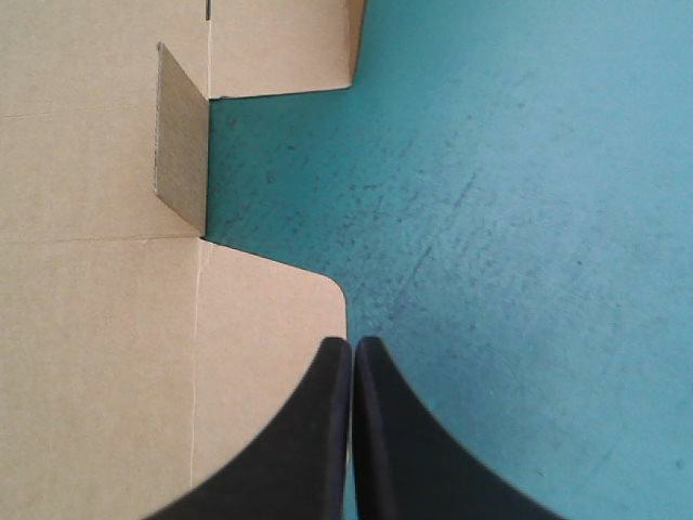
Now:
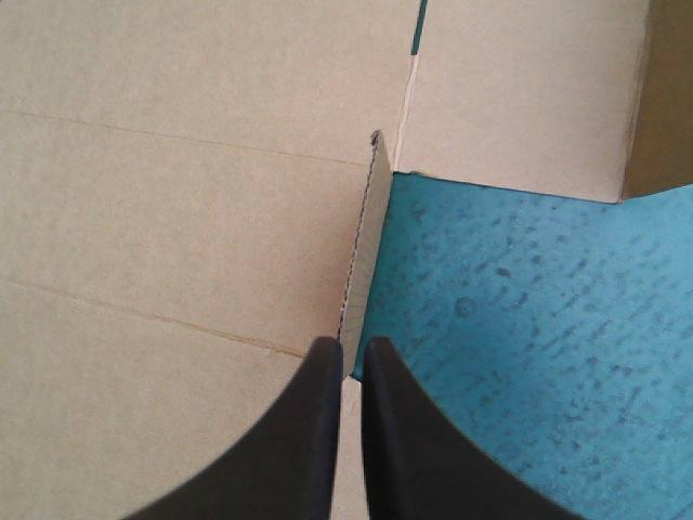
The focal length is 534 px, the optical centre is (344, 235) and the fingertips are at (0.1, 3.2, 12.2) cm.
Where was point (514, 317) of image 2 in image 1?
[303, 174]
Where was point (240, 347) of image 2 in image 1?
[125, 243]
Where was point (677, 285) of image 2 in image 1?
[391, 128]
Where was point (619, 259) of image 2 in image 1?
[356, 121]
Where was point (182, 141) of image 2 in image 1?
[57, 114]
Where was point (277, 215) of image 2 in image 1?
[135, 147]
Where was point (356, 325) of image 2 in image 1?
[196, 205]
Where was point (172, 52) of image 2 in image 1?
[39, 53]
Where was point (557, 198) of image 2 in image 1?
[314, 93]
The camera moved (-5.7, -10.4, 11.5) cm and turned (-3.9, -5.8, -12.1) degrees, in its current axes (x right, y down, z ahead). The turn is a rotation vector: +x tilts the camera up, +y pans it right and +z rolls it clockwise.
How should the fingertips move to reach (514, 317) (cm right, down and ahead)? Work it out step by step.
Match in image 1: (303, 174)
Lens distortion: small
With the camera's turn undone = (303, 174) rotated by (3.9, 5.8, 12.1) degrees = (374, 136)
Disparity in y = 136 - 317 = -181 px
Pixels from centre = 136 - 235 = -99 px
Depth = (focal length * move down - pixels from centre * move ahead) / disparity = (534 * (-10.4) - (-99) * 11.5) / (-181) = (-5553.6 - (-1138.5)) / (-181) = -4415.1 / (-181) = 24.4 cm
Right of the camera = (x - centre x) * depth / focal length = (514 - 344) * 24.4 / 534 = 7.8 cm
Down from the camera = (y - centre y) * depth / focal length = (317 - 235) * 24.4 / 534 = 3.7 cm
From the fingertips = (right, down, depth) - fingertips = (7.8, 3.7, 24.4) - (0.1, 3.2, 12.2) = (7.7, 0.5, 12.2) cm
Between the fingers? no
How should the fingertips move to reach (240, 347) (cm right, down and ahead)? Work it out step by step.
Match in image 1: (125, 243)
Lens distortion: small
With the camera's turn undone = (125, 243) rotated by (3.9, 5.8, 12.1) degrees = (192, 168)
Disparity in y = 168 - 347 = -179 px
Pixels from centre = 168 - 235 = -67 px
Depth = (focal length * move down - pixels from centre * move ahead) / disparity = (534 * (-10.4) - (-67) * 11.5) / (-179) = (-5553.6 - (-770.5)) / (-179) = -4783.1 / (-179) = 26.7 cm
Right of the camera = (x - centre x) * depth / focal length = (240 - 344) * 26.7 / 534 = -5.2 cm
Down from the camera = (y - centre y) * depth / focal length = (347 - 235) * 26.7 / 534 = 5.6 cm
From the fingertips = (right, down, depth) - fingertips = (-5.2, 5.6, 26.7) - (0.1, 3.2, 12.2) = (-5.3, 2.4, 14.5) cm
Between the fingers? no
